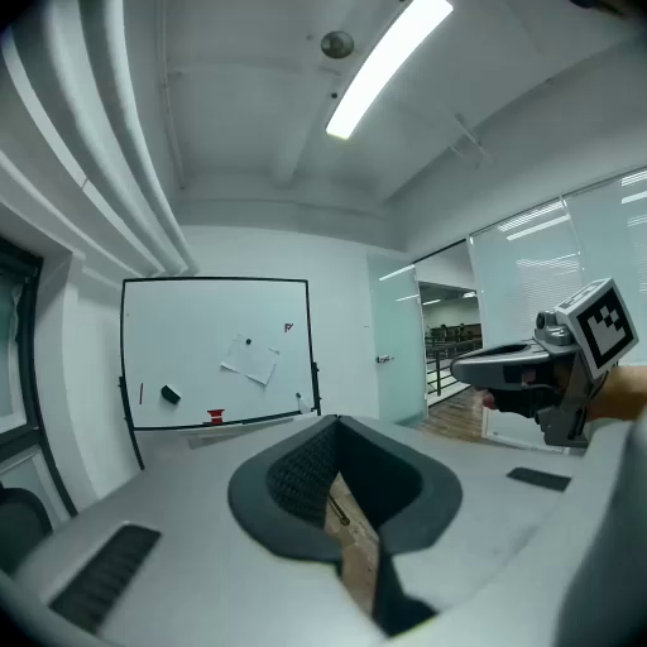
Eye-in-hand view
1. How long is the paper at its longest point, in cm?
30cm.
